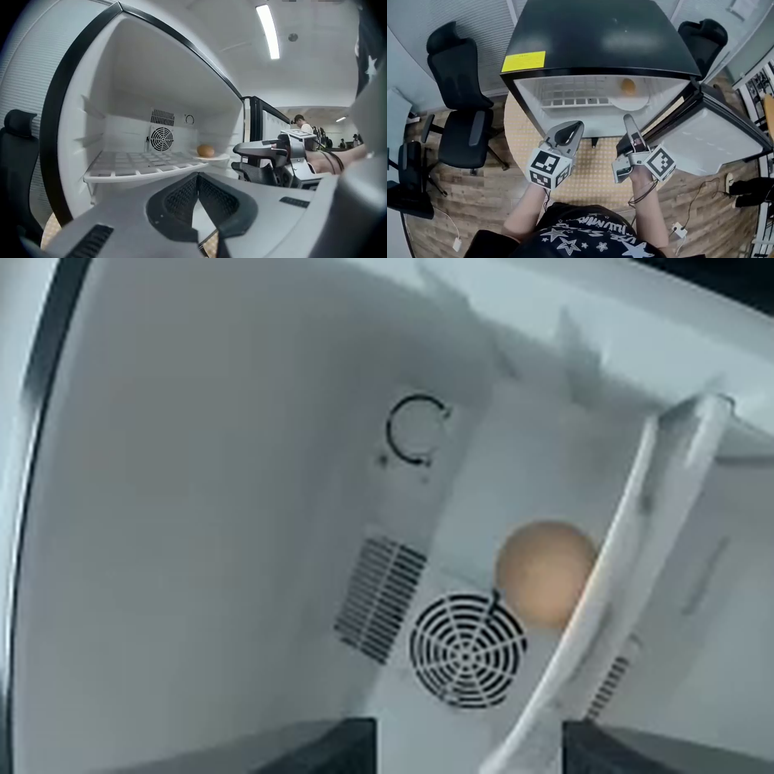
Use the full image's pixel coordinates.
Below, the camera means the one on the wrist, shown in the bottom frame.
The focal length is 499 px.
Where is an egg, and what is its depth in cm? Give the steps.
Position in the image: (541, 570)
Edges: (520, 619), (564, 523)
Span in pixels = sqrt((564 - 520)^2 + (619 - 523)^2) = 106 px
Actual span ≈ 3.9 cm
Distance from the camera = focal length * actual span / span in pixels = 499 * 3.9 / 106 = 18.4 cm
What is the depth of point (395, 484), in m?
0.34
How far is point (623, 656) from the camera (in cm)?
30.8
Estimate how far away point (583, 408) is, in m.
0.30
